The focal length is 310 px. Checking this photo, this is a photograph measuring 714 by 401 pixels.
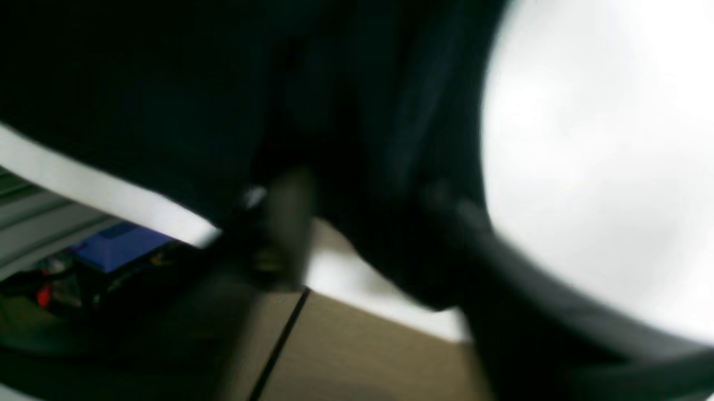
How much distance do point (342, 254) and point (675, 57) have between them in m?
0.159

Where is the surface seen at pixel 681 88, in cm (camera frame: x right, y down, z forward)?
(12.5, -4.4, 11.6)

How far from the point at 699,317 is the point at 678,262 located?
3.6cm

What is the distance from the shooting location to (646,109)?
12.0cm

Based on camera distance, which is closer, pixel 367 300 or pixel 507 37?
pixel 507 37

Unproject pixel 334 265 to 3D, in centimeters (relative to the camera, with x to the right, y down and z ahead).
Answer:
(-1.2, 3.5, 16.2)

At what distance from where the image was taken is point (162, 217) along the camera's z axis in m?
0.159

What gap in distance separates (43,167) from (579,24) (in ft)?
0.862

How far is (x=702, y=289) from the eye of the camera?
0.141 meters

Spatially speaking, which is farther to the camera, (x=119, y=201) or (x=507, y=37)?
(x=119, y=201)

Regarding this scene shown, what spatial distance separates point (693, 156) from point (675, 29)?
0.169 ft

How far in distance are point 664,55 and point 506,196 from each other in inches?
3.00

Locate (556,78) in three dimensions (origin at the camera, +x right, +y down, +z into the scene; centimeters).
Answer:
(7.8, -4.9, 12.0)

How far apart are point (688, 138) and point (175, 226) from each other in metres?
0.238

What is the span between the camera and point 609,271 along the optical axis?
14.4 centimetres

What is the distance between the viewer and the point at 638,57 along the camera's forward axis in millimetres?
114

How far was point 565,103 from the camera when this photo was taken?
0.123 metres

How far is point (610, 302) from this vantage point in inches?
5.87

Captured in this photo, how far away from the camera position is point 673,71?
11.4 centimetres

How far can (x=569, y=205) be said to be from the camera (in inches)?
5.34
